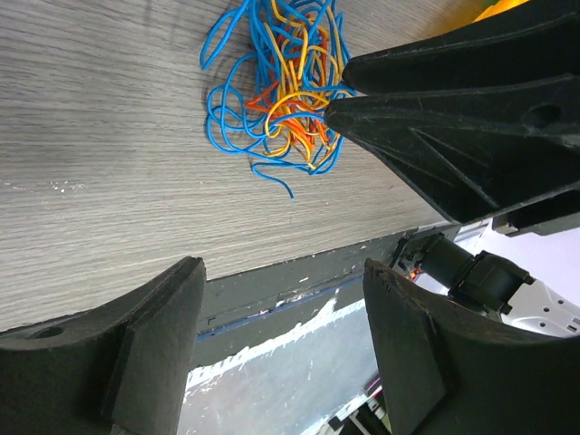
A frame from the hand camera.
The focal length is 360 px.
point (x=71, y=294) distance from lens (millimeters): 196
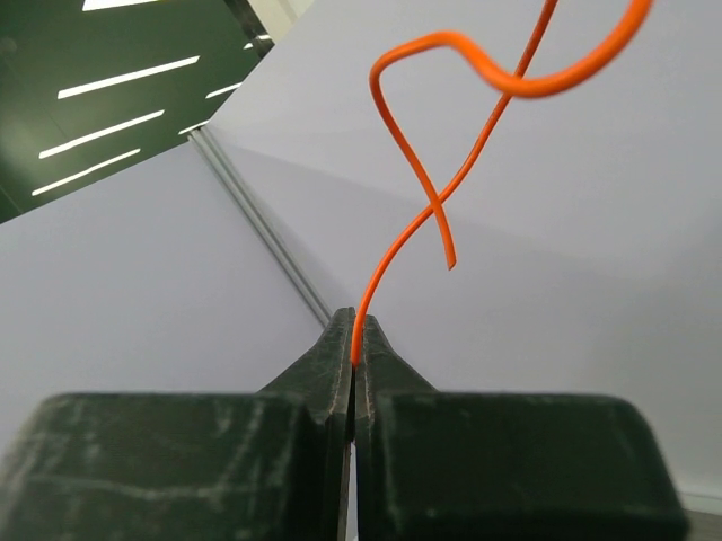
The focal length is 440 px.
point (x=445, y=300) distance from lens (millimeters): 793
